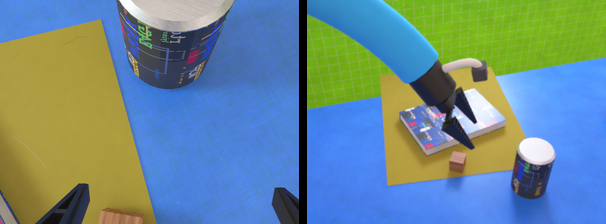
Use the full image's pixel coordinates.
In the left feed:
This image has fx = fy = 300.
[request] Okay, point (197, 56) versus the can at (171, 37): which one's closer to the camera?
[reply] The can at (171, 37) is nearer.
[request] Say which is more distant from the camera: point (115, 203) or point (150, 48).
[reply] My answer is point (115, 203).
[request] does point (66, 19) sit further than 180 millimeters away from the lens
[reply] yes
